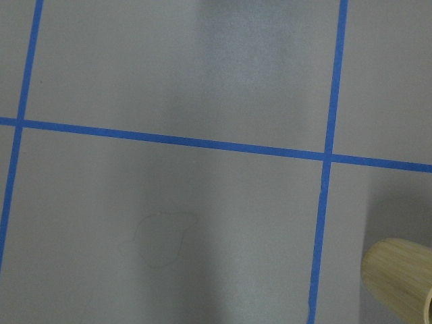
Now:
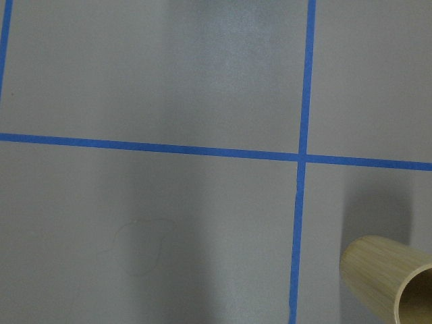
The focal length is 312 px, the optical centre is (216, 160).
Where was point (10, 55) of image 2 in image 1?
[42, 43]
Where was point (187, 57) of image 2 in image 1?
[216, 52]
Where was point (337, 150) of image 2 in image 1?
[363, 150]
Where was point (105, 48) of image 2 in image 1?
[136, 40]
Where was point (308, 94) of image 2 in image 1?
[337, 94]
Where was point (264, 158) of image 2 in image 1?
[289, 156]
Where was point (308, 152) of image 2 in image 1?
[334, 152]
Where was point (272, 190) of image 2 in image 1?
[296, 188]
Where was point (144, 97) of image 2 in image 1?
[172, 90]
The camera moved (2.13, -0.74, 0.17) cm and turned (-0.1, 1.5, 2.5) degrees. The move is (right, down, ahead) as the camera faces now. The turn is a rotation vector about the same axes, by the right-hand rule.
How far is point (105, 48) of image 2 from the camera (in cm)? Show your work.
In image 1: (136, 40)
Lens distortion: small
Without the rotation = (136, 40) rotated by (0.1, -1.5, -2.5) degrees = (122, 42)
Disparity in x = 122 − 105 = 17 px
Pixels from centre = 122 − 216 = -94 px
Depth = (focal length × move right − pixels from centre × move ahead) ÷ disparity = (312 × 2.13 − (-94) × 0.17) ÷ 17 = (664.56 − (-15.98)) ÷ 17 = 680.54 ÷ 17 = 40.0 cm
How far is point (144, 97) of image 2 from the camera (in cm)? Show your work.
In image 1: (172, 90)
Lens distortion: small
Without the rotation = (172, 90) rotated by (0.1, -1.5, -2.5) degrees = (161, 91)
Disparity in x = 161 − 144 = 17 px
Pixels from centre = 161 − 216 = -55 px
Depth = (focal length × move right − pixels from centre × move ahead) ÷ disparity = (312 × 2.13 − (-55) × 0.17) ÷ 17 = (664.56 − (-9.35)) ÷ 17 = 673.91 ÷ 17 = 39.6 cm
